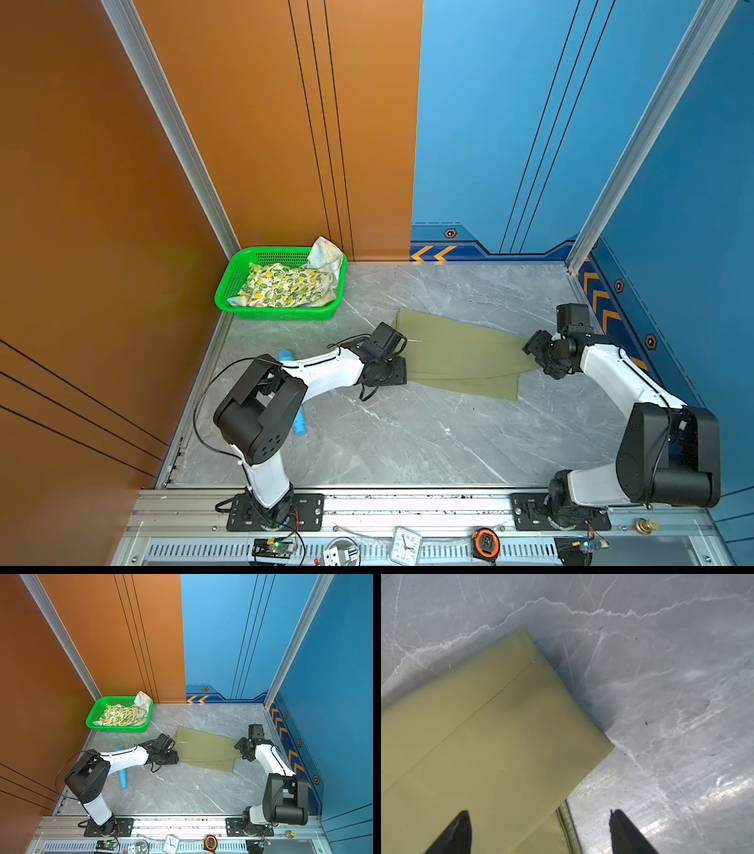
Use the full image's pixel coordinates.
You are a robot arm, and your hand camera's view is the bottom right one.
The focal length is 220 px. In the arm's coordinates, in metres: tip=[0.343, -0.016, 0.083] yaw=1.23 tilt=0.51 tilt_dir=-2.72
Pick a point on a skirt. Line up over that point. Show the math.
Skirt: pixel (456, 745)
Going straight down, the gripper lands at: (575, 764)
Gap right in the picture ~ -0.105 m
Gap up in the picture ~ 0.002 m
Picture right, in the arm's axes = (cos(yaw), sin(yaw)) = (cos(1.23), sin(1.23)) = (0.334, 0.942)
Picture up, in the arm's axes = (-sin(yaw), cos(yaw)) = (-0.942, 0.334)
Move = gap right * picture right + gap up * picture up = -0.105 * (0.334, 0.942) + 0.002 * (-0.942, 0.334) = (-0.037, -0.098) m
Goal = tip + move = (0.343, -0.016) + (-0.037, -0.098) = (0.306, -0.114) m
Length of the move = sqrt((-0.037)**2 + (-0.098)**2) = 0.105 m
Lined up already (within 0.02 m)? 0.105 >= 0.02, so no
